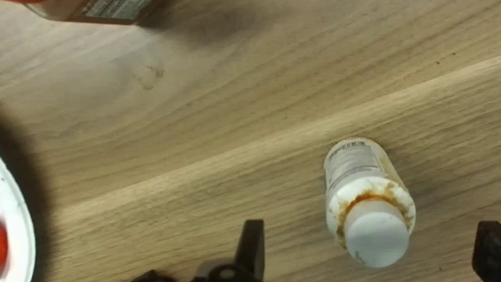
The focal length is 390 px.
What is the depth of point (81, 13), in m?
0.169
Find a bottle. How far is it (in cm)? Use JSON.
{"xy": [370, 202], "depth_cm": 16.9}
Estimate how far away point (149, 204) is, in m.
0.273
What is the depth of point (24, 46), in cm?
24.0
